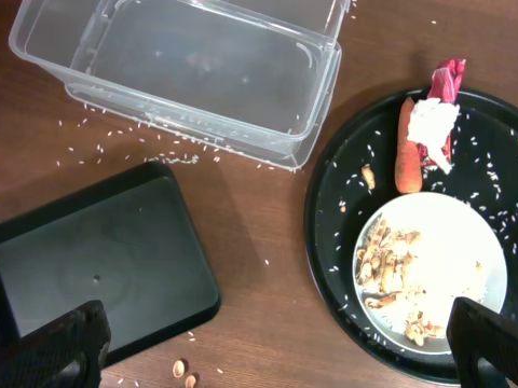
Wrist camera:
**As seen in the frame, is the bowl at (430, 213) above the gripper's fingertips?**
Yes

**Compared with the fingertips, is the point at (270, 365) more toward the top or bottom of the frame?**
Bottom

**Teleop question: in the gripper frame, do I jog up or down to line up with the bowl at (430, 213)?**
Down

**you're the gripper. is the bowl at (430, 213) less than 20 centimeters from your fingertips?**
No

